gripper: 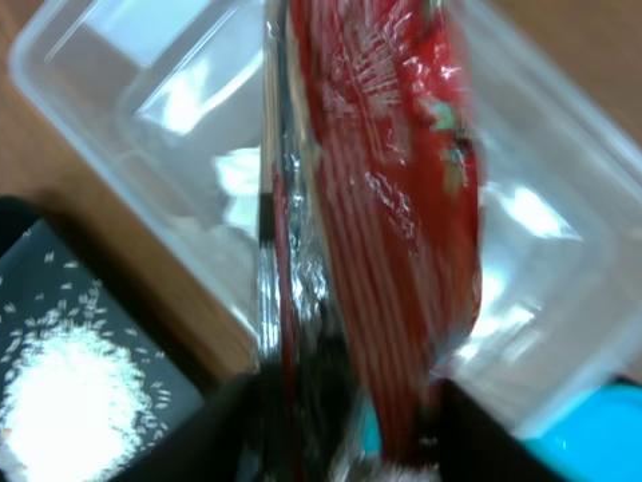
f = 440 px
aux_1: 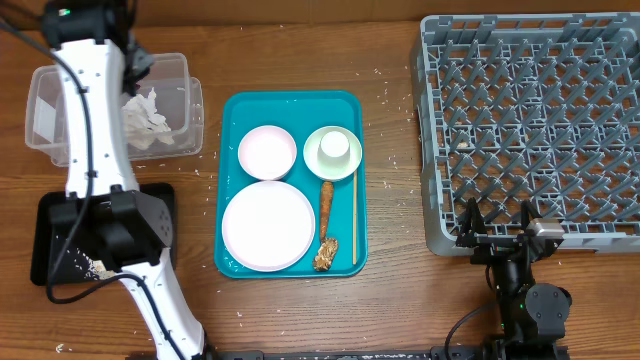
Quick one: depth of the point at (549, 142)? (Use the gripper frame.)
About 26.2 centimetres
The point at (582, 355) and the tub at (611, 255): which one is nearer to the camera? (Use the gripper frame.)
The point at (582, 355)
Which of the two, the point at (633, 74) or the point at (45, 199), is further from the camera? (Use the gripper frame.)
The point at (45, 199)
